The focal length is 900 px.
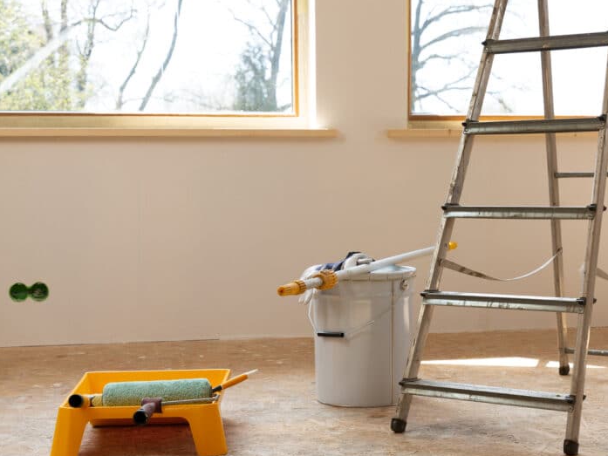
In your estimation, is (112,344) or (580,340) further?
(112,344)

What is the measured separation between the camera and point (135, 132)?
12.7 ft

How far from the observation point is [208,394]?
2.37 m

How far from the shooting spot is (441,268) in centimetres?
255

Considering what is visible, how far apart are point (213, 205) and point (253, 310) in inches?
19.8

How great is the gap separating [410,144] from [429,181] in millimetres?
193

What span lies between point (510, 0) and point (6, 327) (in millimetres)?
2730

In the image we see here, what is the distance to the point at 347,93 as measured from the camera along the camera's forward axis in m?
4.01

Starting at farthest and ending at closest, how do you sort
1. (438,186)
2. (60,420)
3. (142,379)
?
(438,186)
(142,379)
(60,420)

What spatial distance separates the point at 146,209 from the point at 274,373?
104 centimetres

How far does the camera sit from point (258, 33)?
4083 millimetres

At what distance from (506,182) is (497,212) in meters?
1.69

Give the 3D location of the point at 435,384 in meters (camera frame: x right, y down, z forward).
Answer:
(0.36, 0.43, 2.46)

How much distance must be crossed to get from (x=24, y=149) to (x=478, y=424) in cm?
231

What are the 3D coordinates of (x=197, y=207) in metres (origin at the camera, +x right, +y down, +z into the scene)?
(-0.47, -0.09, 3.96)

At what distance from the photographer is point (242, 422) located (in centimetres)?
264

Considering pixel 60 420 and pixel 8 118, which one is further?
pixel 8 118

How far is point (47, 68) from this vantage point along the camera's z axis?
12.9 ft

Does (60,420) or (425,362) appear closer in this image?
(60,420)

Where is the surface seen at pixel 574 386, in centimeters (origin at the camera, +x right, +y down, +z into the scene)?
(70, 41, 231)

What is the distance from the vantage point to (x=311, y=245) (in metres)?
4.03

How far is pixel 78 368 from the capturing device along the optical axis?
3.43m

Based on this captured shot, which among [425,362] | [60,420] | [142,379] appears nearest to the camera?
[60,420]
